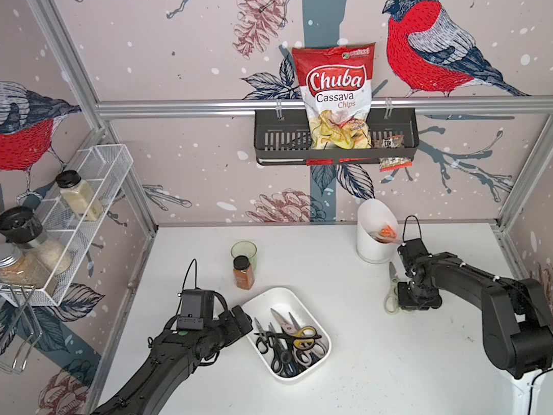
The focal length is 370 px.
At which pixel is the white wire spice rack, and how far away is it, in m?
(70, 222), 0.806 m
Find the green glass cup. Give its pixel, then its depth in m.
(241, 248), 1.096 m
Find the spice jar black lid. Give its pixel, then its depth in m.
(77, 192), 0.744 m
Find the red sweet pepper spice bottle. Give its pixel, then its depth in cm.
(244, 272), 101.4 cm
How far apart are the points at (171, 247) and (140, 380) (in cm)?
72.6
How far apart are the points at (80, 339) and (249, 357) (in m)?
0.424
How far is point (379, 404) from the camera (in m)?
0.863
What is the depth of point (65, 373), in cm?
85.5
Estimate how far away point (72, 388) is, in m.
0.876
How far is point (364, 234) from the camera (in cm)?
103.1
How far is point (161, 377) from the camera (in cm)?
53.4
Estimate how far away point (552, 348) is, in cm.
56.6
